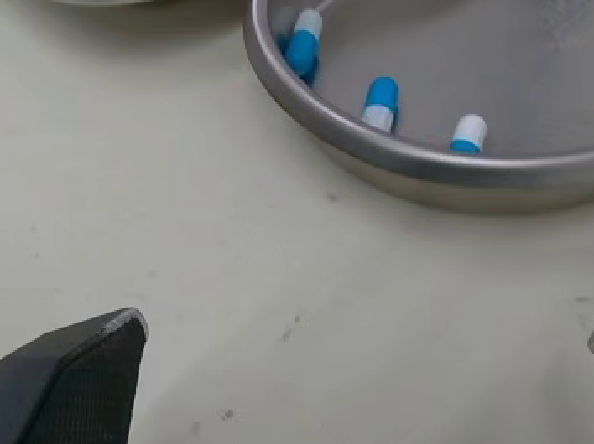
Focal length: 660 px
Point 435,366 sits 0.127 m from the camera.
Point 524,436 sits 0.116 m from the camera.
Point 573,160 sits 0.119 m from the camera.
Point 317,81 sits 0.174 m from the camera.
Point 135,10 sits 0.204 m from the camera.
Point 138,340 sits 0.102 m from the camera.
